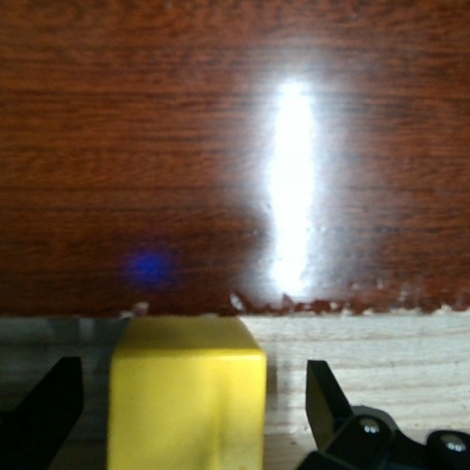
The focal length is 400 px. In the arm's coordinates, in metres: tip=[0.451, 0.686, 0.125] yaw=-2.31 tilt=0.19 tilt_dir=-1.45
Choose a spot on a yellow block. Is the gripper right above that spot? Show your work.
Yellow block: pixel (188, 375)
Where the gripper would land: (198, 370)
Gap right in the image ≈ -0.006 m
Gap up in the image ≈ 0.013 m
Image right, in the arm's axes = (cos(yaw), sin(yaw)) = (cos(-2.31), sin(-2.31)) = (-0.674, -0.739)
Image up, in the arm's axes = (-sin(yaw), cos(yaw)) = (0.739, -0.674)
Move = gap right × image right + gap up × image up = -0.006 × (-0.674, -0.739) + 0.013 × (0.739, -0.674) = (0.014, -0.004) m
Goal = tip + move = (0.451, 0.686) + (0.014, -0.004) = (0.465, 0.682) m
Distance to move = √(0.014² + (-0.004)²) = 0.015 m
Lined up (within 0.02 m)? 0.015 < 0.02, so yes
